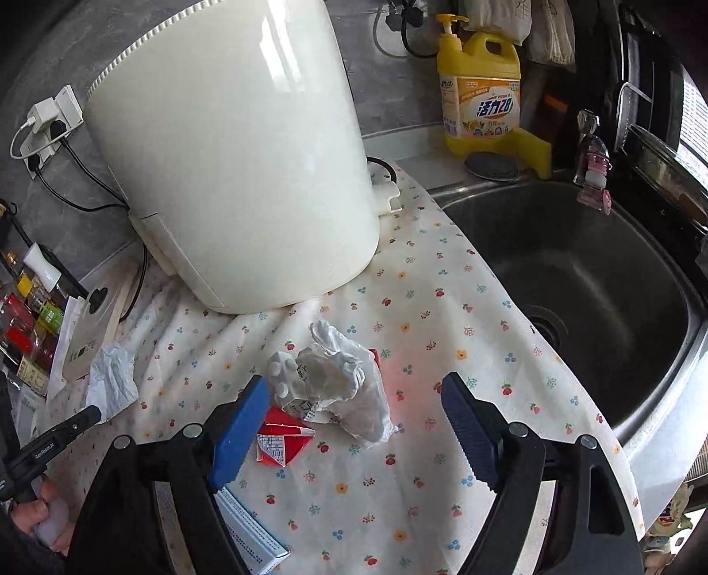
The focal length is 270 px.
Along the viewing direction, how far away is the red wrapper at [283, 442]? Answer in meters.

The estimated depth of the red wrapper at [283, 442] from the camera is 0.171 m.

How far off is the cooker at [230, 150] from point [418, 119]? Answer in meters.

The cooker at [230, 150] lies at a distance from point [418, 119] of about 0.361 m.

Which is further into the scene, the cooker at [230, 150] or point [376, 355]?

Between the cooker at [230, 150] and point [376, 355], the one lying at greater depth is point [376, 355].

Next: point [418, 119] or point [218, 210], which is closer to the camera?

Of point [418, 119] and point [218, 210], the lower depth value goes to point [218, 210].

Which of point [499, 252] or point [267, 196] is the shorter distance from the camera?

Point [499, 252] and point [267, 196] differ in depth, and the closer of them is point [267, 196].

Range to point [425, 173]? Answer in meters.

The distance from the camera to point [425, 173] comes out to 0.352 m.

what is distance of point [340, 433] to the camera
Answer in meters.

From where the picture was taken, point [340, 433] is about 0.171 m away.

